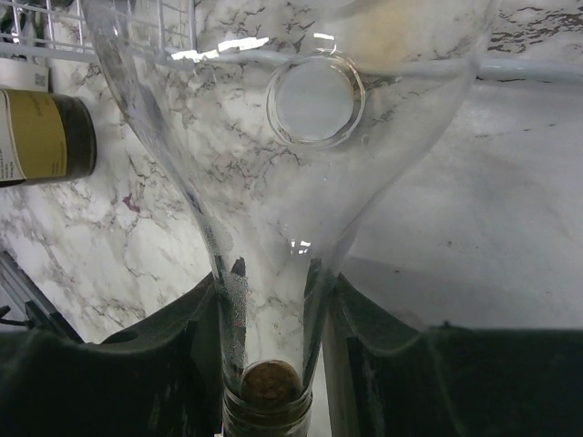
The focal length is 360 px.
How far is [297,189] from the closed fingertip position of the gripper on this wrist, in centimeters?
3.8

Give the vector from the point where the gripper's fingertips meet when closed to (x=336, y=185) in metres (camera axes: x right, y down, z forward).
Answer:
(0.024, -0.035, 0.002)

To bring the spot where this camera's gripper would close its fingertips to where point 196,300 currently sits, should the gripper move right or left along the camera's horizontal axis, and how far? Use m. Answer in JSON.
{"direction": "left", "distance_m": 0.021}

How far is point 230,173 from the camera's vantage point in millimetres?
189

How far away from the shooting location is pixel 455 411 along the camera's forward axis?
0.030 metres

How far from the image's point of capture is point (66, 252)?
1.337ft

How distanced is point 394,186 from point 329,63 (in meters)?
0.055

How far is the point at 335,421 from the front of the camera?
90 mm

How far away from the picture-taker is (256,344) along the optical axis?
107 millimetres

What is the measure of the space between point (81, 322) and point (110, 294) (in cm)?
12.1

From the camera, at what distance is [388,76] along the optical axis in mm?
128

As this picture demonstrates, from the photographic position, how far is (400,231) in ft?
0.452

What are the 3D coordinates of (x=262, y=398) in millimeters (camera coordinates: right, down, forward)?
(-9, 53, 106)

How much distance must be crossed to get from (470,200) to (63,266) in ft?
1.506

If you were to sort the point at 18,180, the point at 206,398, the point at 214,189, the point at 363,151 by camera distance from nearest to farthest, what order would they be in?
the point at 206,398 < the point at 363,151 < the point at 214,189 < the point at 18,180

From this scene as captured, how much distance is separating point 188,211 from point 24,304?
56.0 centimetres

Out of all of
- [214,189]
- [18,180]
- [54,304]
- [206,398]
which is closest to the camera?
[206,398]

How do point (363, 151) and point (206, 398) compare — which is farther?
point (363, 151)

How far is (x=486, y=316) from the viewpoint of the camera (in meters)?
0.123

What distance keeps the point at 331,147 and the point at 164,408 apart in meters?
0.113

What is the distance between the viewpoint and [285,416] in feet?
0.351

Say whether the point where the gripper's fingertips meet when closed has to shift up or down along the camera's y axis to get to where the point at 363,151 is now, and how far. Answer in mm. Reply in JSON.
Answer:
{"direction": "up", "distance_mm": 47}

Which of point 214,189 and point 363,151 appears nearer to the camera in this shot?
point 363,151

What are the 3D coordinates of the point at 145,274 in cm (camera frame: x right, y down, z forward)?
(-12.0, 4.3, 28.6)

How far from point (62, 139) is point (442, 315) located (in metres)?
0.295

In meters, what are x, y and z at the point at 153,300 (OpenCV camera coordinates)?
(-0.113, 0.064, 0.284)

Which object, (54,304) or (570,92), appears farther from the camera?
(54,304)
